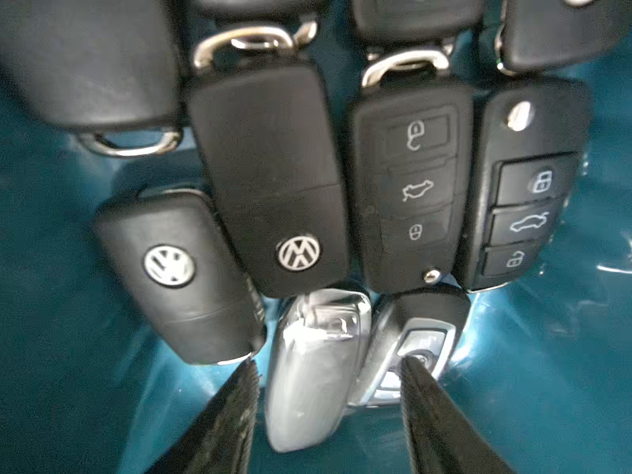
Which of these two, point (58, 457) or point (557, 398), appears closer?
point (58, 457)

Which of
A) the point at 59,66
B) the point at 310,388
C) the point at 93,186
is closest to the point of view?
the point at 59,66

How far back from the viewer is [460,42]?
62mm

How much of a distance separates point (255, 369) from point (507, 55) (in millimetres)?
110

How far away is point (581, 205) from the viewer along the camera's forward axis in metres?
0.078

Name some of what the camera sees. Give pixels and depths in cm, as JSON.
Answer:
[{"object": "box", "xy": [627, 204], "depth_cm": 6.7}, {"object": "BMW fob", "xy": [413, 340], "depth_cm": 9.7}, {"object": "car key", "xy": [316, 370], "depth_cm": 9.3}]

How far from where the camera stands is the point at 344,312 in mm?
87

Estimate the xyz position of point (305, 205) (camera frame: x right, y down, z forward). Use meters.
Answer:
(-0.003, -0.008, 0.068)

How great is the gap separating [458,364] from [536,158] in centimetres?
10.3

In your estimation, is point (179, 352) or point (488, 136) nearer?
point (488, 136)

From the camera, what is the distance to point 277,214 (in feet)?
0.225

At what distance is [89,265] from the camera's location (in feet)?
0.249

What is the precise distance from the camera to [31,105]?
54 mm

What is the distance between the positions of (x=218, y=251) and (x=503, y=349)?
0.124m

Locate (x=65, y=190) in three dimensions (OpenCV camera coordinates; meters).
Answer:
(-0.063, -0.011, 0.069)

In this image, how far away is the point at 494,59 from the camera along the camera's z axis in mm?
59

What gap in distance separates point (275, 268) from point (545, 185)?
77mm

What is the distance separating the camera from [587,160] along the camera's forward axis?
0.075 metres
